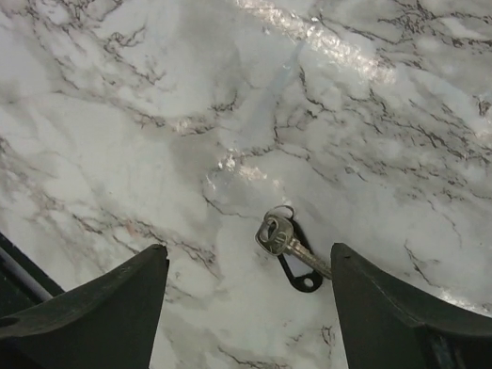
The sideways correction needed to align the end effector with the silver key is 1.4 cm to the right.
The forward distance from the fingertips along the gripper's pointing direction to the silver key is 4.8 cm.
